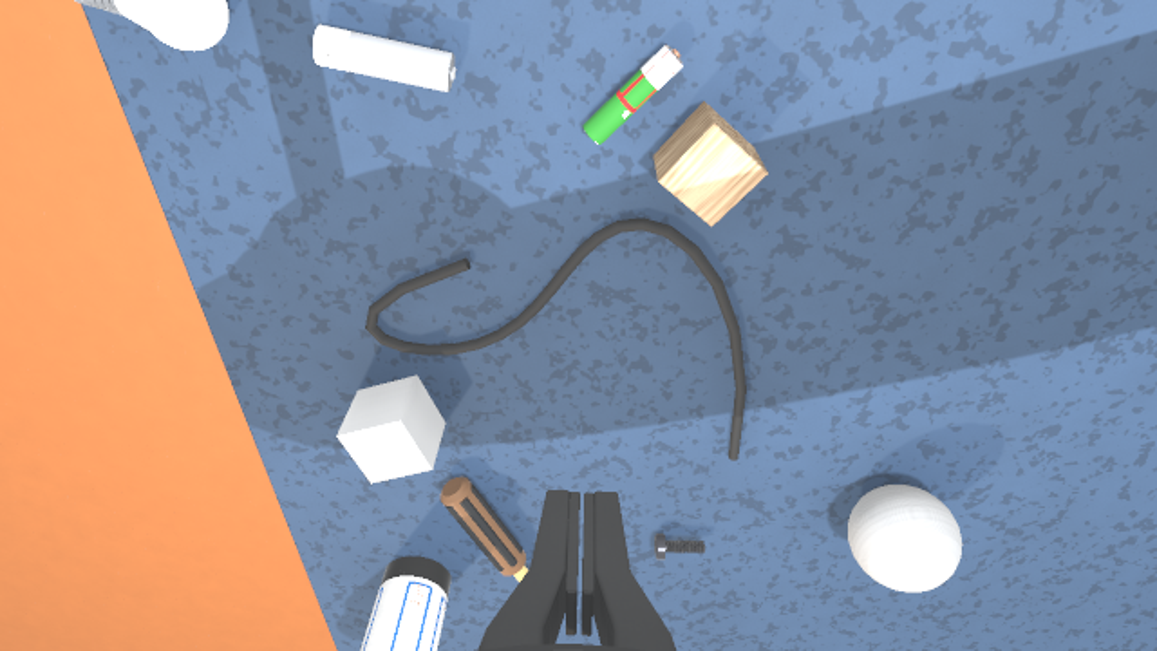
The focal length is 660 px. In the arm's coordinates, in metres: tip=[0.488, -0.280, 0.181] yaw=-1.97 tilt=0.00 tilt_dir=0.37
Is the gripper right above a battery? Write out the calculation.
Battery: pixel (633, 94)
Spot straight below the gripper: (590, 198)
Error right in the picture ≈ 0.015 m
Error up in the picture ≈ 0.047 m
Picture right, in the arm's axes = (cos(yaw), sin(yaw)) = (cos(-1.97), sin(-1.97)) = (-0.389, -0.921)
Picture up, in the arm's axes = (-sin(yaw), cos(yaw)) = (0.921, -0.389)
Move = error right × picture right + error up × picture up = 0.015 × (-0.389, -0.921) + 0.047 × (0.921, -0.389) = (0.037, -0.032) m
Goal = tip + move = (0.488, -0.280) + (0.037, -0.032) = (0.525, -0.312) m
Length of the move = √(0.037² + (-0.032)²) = 0.049 m
Lined up (within 0.02 m)? 0.049 ≥ 0.02, so no
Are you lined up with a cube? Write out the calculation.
Cube: pixel (393, 429)
Spot straight below the gripper: (590, 198)
Error right in the picture ≈ -0.093 m
Error up in the picture ≈ -0.106 m
Picture right, in the arm's axes = (cos(yaw), sin(yaw)) = (cos(-1.97), sin(-1.97)) = (-0.389, -0.921)
Picture up, in the arm's axes = (-sin(yaw), cos(yaw)) = (0.921, -0.389)
Move = error right × picture right + error up × picture up = -0.093 × (-0.389, -0.921) + (-0.106) × (0.921, -0.389) = (-0.061, 0.127) m
Goal = tip + move = (0.488, -0.280) + (-0.061, 0.127) = (0.427, -0.153) m
Length of the move = √((-0.061)² + 0.127²) = 0.141 m
Lined up (within 0.02 m)? 0.141 ≥ 0.02, so no
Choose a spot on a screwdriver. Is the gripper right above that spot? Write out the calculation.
Screwdriver: pixel (483, 527)
Spot straight below the gripper: (590, 198)
Error right in the picture ≈ -0.058 m
Error up in the picture ≈ -0.198 m
Picture right, in the arm's axes = (cos(yaw), sin(yaw)) = (cos(-1.97), sin(-1.97)) = (-0.389, -0.921)
Picture up, in the arm's axes = (-sin(yaw), cos(yaw)) = (0.921, -0.389)
Move = error right × picture right + error up × picture up = -0.058 × (-0.389, -0.921) + (-0.198) × (0.921, -0.389) = (-0.160, 0.130) m
Goal = tip + move = (0.488, -0.280) + (-0.160, 0.130) = (0.328, -0.150) m
Length of the move = √((-0.160)² + 0.130²) = 0.206 m
Lined up (within 0.02 m)? 0.206 ≥ 0.02, so no
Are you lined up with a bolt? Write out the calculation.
Bolt: pixel (677, 547)
Spot straight below the gripper: (590, 198)
Error right in the picture ≈ 0.058 m
Error up in the picture ≈ -0.223 m
Picture right, in the arm's axes = (cos(yaw), sin(yaw)) = (cos(-1.97), sin(-1.97)) = (-0.389, -0.921)
Picture up, in the arm's axes = (-sin(yaw), cos(yaw)) = (0.921, -0.389)
Move = error right × picture right + error up × picture up = 0.058 × (-0.389, -0.921) + (-0.223) × (0.921, -0.389) = (-0.228, 0.033) m
Goal = tip + move = (0.488, -0.280) + (-0.228, 0.033) = (0.260, -0.247) m
Length of the move = √((-0.228)² + 0.033²) = 0.230 m
Lined up (within 0.02 m)? 0.230 ≥ 0.02, so no
